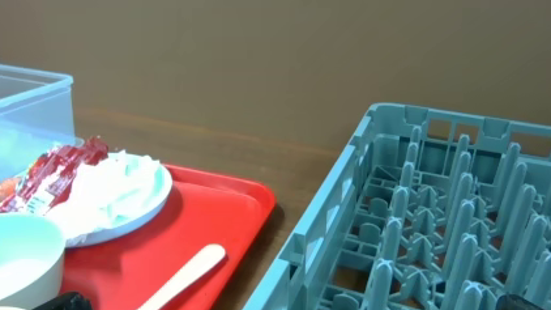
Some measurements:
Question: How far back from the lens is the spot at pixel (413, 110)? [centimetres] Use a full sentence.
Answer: The z-distance from the camera to the spot at pixel (413, 110) is 53.2 cm.

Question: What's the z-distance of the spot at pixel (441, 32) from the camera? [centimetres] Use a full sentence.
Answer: The spot at pixel (441, 32) is at a depth of 53.2 cm.

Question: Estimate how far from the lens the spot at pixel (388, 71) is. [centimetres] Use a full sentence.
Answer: The spot at pixel (388, 71) is at a depth of 57.3 cm.

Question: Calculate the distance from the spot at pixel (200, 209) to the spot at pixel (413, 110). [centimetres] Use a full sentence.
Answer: The vector from the spot at pixel (200, 209) to the spot at pixel (413, 110) has a length of 28.9 cm.

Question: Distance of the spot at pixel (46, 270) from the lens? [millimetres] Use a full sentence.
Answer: The spot at pixel (46, 270) sits 313 mm from the camera.

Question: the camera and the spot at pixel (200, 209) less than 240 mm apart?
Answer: no

